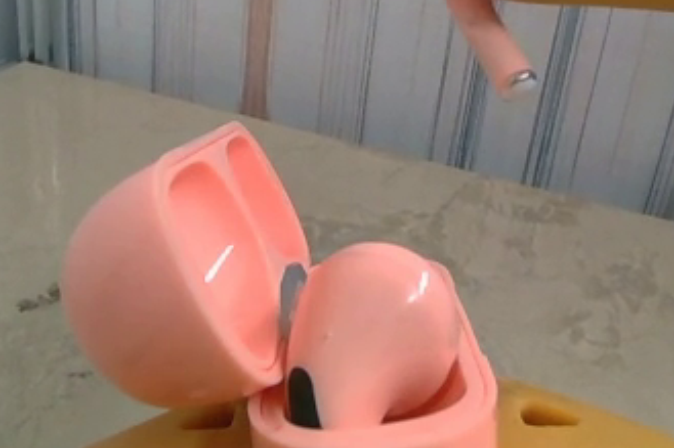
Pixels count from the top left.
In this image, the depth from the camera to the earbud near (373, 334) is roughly 67 mm.
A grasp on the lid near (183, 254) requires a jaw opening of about 21 mm.
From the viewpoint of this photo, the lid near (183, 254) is 66 mm away.
